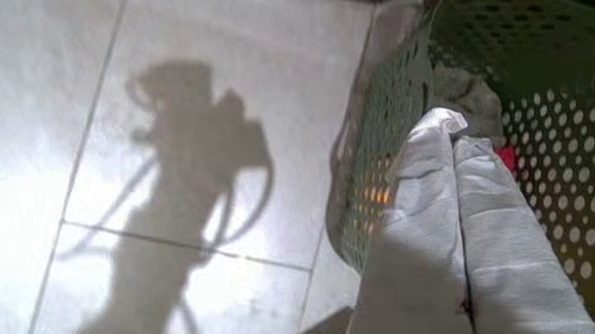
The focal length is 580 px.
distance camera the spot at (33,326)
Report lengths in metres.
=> about 0.85 metres
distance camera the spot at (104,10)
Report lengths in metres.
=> about 0.92 metres
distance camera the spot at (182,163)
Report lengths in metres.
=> about 0.91 metres
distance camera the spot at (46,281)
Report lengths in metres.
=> about 0.86 metres
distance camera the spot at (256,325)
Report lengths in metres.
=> about 0.89 metres
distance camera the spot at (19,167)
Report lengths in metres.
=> about 0.87 metres
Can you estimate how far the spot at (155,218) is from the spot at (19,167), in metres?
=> about 0.19 metres
